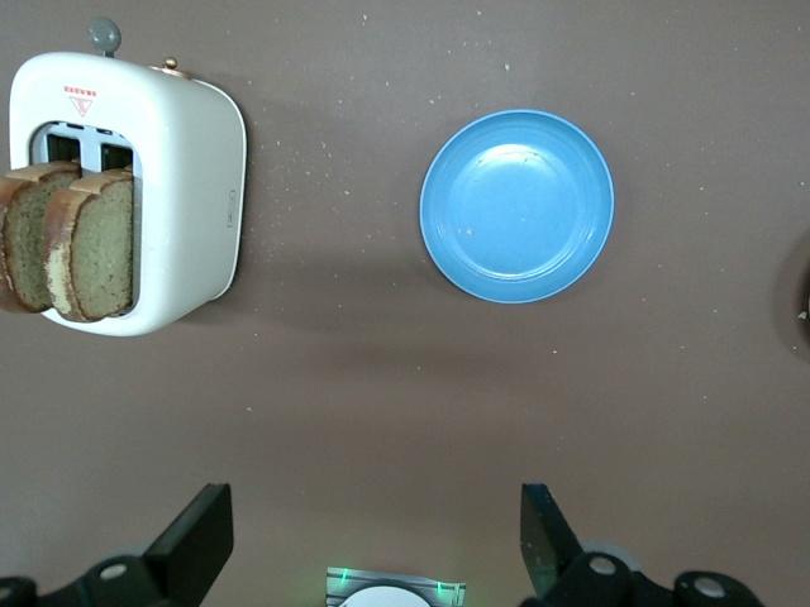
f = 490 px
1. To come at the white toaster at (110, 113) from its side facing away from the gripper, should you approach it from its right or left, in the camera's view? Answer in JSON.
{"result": "left"}
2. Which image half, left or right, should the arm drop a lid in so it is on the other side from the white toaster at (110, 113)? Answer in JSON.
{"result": "right"}
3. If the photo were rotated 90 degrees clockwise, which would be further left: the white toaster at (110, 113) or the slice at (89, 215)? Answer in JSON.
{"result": "the slice"}
